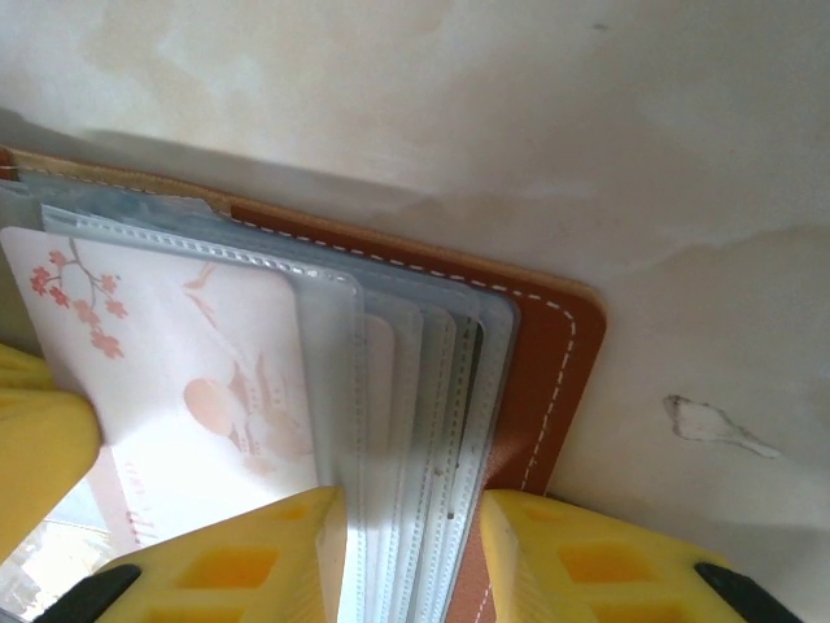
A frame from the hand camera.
Prompt: How far are you from the stitched brown cover at (563, 318)? Measure from the fingertips.
Response: ~1.8 inches

